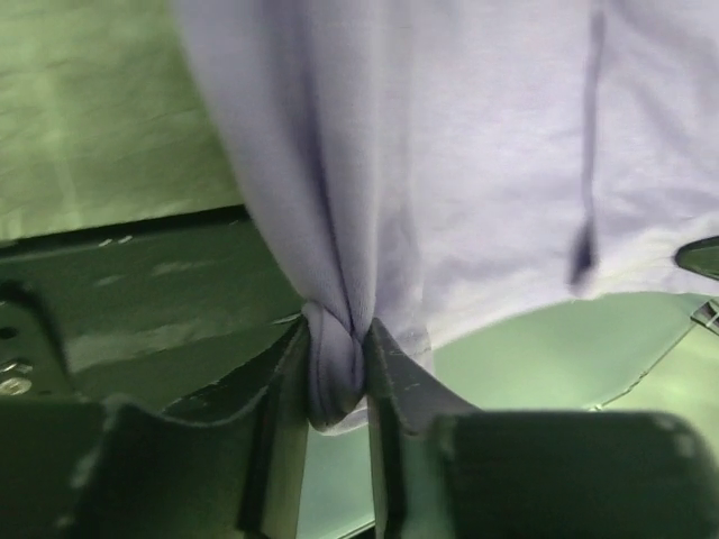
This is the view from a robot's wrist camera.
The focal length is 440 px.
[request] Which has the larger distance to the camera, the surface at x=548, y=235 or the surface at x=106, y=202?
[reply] The surface at x=548, y=235
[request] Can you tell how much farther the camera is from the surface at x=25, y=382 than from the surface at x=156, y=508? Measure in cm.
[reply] 13.0 centimetres
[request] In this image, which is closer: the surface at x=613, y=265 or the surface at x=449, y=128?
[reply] The surface at x=449, y=128
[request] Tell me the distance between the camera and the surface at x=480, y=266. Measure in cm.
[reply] 21.9 centimetres
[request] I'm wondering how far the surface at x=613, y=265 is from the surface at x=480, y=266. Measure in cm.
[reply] 7.2 centimetres
